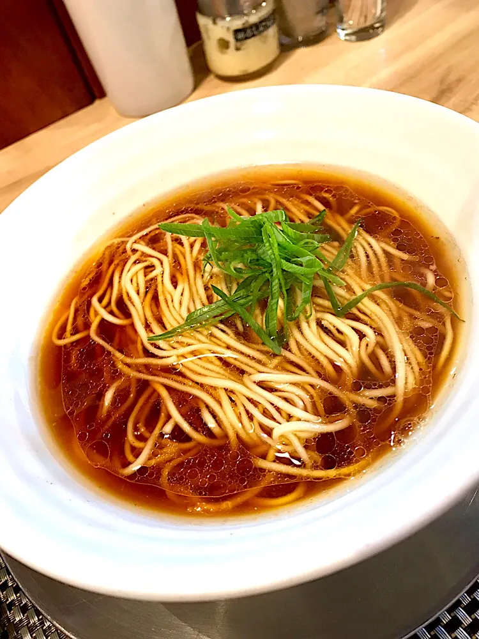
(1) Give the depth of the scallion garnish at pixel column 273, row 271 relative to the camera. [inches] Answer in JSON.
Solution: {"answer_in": 11.8}
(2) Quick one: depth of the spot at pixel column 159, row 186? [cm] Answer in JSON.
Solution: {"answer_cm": 37.4}
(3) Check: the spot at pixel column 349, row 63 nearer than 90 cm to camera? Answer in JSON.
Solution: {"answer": true}
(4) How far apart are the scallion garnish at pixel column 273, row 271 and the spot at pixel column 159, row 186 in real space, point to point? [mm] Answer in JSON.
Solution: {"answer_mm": 102}
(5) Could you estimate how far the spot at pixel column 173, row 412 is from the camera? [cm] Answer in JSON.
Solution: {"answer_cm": 30.3}
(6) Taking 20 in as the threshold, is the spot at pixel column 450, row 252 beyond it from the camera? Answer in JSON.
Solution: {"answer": false}
